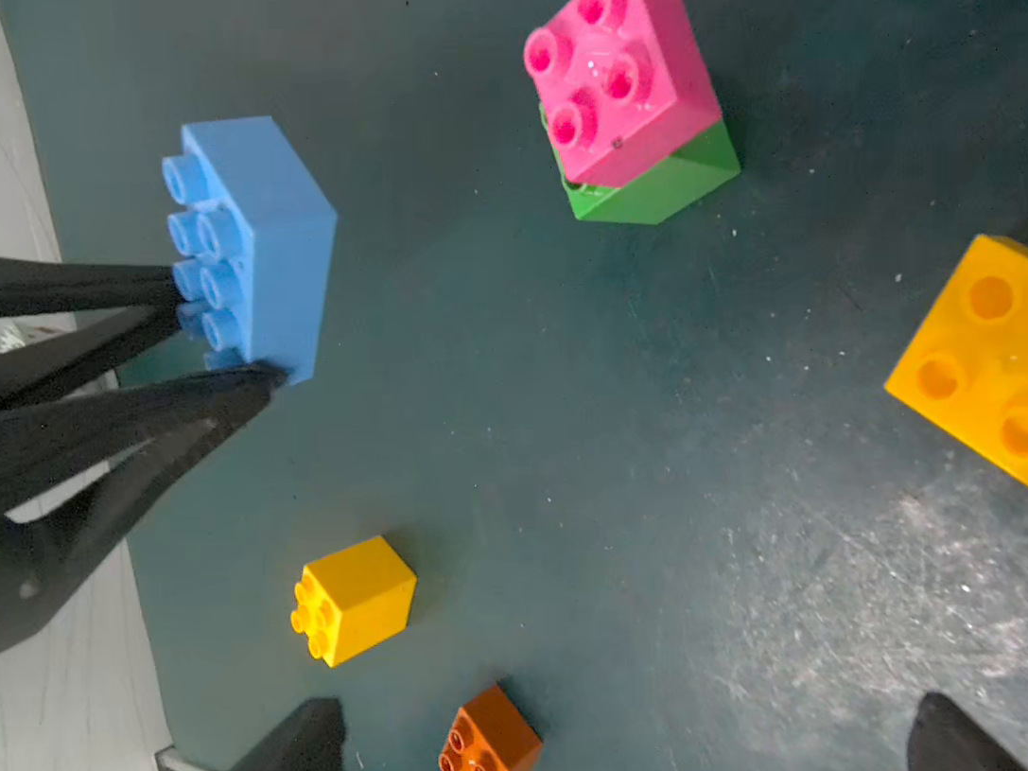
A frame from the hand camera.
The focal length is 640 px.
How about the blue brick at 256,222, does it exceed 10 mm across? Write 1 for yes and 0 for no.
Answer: 1
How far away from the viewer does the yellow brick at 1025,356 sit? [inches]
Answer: Estimated at 4.4 in.
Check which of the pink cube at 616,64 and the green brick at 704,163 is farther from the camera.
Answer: The green brick is further away.
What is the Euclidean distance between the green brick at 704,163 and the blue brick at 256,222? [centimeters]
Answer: It comes to 10.6 cm.
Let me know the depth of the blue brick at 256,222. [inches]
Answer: The camera is 5.5 in from the blue brick at 256,222.
